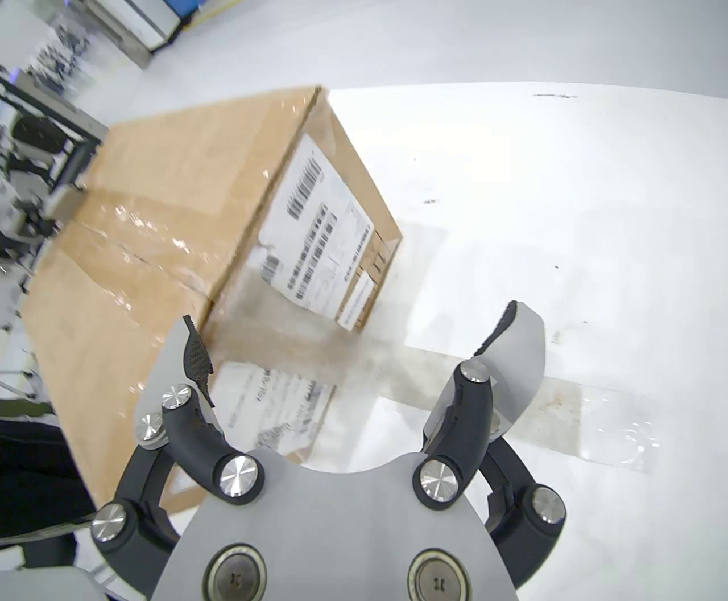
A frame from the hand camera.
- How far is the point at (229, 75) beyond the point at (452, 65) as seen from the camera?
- Approximately 1.04 m.
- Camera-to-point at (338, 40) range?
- Approximately 1.57 m.
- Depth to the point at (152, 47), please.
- Approximately 3.24 m.
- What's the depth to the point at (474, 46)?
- Approximately 1.07 m.
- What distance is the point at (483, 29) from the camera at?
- Approximately 1.07 m.
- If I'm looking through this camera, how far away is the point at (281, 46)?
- Approximately 1.90 m.
